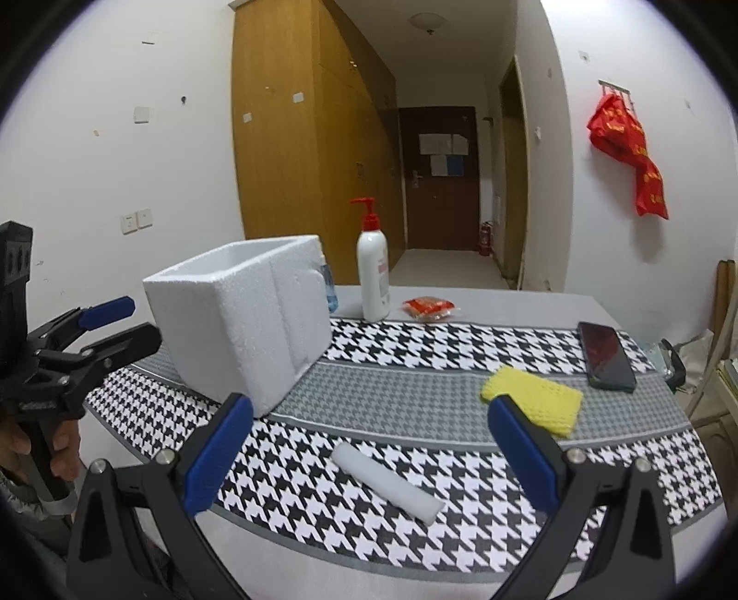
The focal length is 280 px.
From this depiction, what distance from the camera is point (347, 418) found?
0.284 m

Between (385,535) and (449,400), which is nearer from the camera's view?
(385,535)

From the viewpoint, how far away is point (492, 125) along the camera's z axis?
2.617m

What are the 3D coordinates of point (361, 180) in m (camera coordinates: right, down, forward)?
(-0.060, -1.043, 2.032)

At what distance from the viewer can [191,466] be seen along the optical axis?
6.1 centimetres

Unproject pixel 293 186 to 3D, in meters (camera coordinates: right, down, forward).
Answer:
(-0.432, -0.722, 1.442)

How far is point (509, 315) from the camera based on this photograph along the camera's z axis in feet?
1.489

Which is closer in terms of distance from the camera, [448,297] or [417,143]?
[448,297]

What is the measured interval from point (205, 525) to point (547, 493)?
0.828 ft

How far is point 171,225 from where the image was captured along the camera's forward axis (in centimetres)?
110.1

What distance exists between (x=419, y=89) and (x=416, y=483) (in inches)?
166.79

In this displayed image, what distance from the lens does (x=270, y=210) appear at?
154.7 cm

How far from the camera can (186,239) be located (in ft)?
3.961

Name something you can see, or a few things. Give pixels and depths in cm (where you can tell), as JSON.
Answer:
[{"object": "yellow sponge", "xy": [533, 399], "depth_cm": 25.4}, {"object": "white pump bottle", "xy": [372, 277], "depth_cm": 43.6}, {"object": "houndstooth cloth", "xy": [415, 393], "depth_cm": 31.1}, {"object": "red packet", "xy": [429, 307], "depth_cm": 45.3}, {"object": "blue bottle", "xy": [329, 286]}, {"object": "white foam roll", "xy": [385, 483], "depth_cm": 19.9}]

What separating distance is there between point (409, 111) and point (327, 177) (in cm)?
268.5

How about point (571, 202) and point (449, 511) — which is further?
point (571, 202)

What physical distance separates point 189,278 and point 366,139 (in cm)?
232.0

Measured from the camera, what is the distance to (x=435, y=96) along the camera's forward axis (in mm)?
2899
